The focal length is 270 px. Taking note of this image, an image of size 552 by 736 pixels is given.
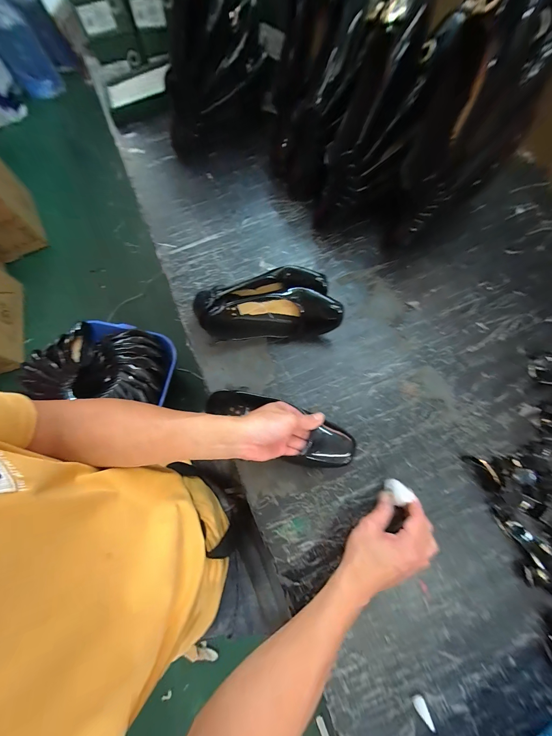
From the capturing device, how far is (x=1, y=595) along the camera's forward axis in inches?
6.73

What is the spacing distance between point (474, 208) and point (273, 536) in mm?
777

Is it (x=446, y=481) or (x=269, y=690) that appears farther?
(x=446, y=481)

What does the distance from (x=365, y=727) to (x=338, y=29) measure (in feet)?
3.320

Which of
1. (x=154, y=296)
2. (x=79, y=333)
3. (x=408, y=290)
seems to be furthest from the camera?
(x=154, y=296)

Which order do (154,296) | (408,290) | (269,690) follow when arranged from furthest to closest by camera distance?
1. (154,296)
2. (408,290)
3. (269,690)

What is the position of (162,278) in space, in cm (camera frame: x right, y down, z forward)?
(-65.1, -51.5, 152.3)

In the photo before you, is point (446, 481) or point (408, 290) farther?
point (408, 290)

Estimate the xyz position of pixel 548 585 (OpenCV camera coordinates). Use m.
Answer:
(0.371, 0.296, 0.361)

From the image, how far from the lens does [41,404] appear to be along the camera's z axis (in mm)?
321

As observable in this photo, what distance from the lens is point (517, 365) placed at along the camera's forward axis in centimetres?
47.0

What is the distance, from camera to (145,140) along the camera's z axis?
2.493 ft

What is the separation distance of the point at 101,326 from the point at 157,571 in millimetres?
1186

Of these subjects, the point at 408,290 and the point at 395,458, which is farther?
the point at 408,290

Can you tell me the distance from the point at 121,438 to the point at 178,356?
1.286 meters

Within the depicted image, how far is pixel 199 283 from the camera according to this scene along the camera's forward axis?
1.827ft

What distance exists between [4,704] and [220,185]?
81.6cm

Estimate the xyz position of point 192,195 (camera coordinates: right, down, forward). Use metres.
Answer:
(-0.204, -0.421, 0.649)

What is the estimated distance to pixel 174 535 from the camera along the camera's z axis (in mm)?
345

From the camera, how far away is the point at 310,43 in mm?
524

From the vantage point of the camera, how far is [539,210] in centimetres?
58.3

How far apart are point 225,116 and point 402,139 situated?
47.0cm

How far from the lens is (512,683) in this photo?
0.340 meters
